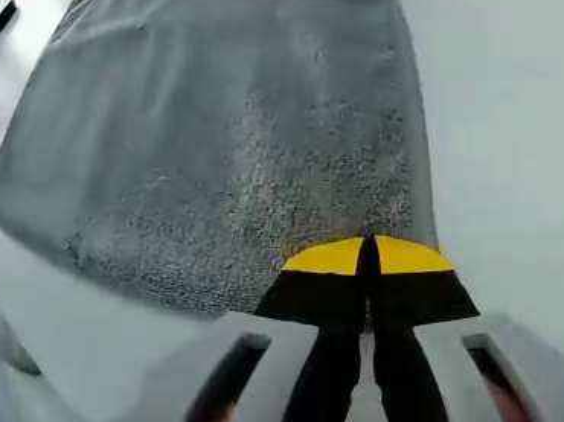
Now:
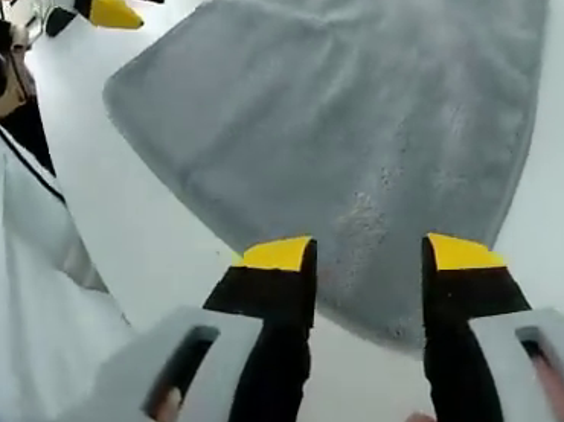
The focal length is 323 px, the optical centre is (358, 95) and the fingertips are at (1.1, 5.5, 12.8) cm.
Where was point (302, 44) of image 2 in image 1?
[129, 52]
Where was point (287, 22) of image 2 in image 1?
[109, 37]
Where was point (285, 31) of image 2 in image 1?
[110, 47]
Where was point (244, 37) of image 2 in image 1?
[75, 76]
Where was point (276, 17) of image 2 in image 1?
[99, 38]
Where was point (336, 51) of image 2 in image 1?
[161, 39]
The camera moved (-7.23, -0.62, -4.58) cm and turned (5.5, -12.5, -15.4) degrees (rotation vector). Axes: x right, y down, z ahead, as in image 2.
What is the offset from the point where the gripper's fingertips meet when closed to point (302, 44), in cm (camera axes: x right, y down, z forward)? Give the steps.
In image 1: (129, 52)
Lens distortion: too large to triangulate
Depth by eye ~ 26.6 cm
Right of the camera = (x - centre x) * depth / focal length = (302 - 358) * 26.6 / 323 = -4.6 cm
Down from the camera = (y - centre y) * depth / focal length = (44 - 95) * 26.6 / 323 = -4.2 cm
From the fingertips = (right, down, depth) - fingertips = (-4.6, -4.2, 26.6) - (1.1, 5.5, 12.8) = (-5.7, -9.7, 13.8) cm
Would closing now pinch that exact spot? no
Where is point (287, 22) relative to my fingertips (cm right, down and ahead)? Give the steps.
In image 1: (109, 37)
Lens distortion: too large to triangulate
Depth by eye ~ 28.8 cm
Right of the camera ~ -6.6 cm
Down from the camera ~ -6.8 cm
From the fingertips = (right, down, depth) - fingertips = (-6.6, -6.8, 28.8) - (1.1, 5.5, 12.8) = (-7.7, -12.3, 16.0) cm
Would closing now pinch that exact spot? no
